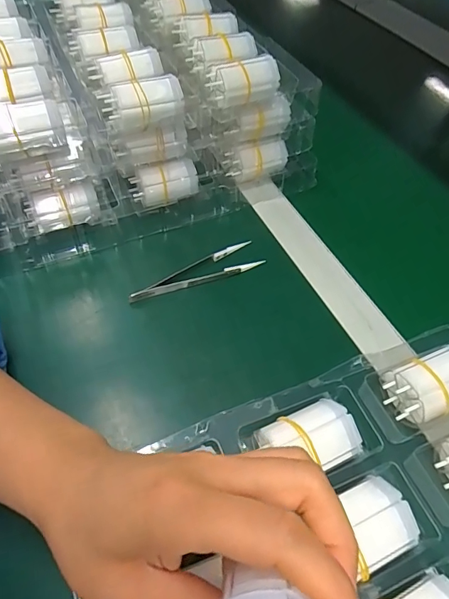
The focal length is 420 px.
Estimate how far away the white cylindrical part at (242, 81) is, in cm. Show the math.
Edge pixels: (207, 92), (280, 73)
Physical span across the line of sight ≈ 6.7 cm
Span in the image = √((280 - 207)² + (92 - 73)²) = 75 px
Distance from the camera = focal length · physical span / span in the image = 420 · 6.7 / 75 = 37.5 cm
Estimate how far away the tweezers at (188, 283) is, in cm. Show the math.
Edge pixels: (132, 303), (263, 259)
Physical span across the line of sight ≈ 12.2 cm
Span in the image = √((263 - 132)² + (303 - 259)²) = 138 px
Distance from the camera = focal length · physical span / span in the image = 420 · 12.2 / 138 = 37.1 cm
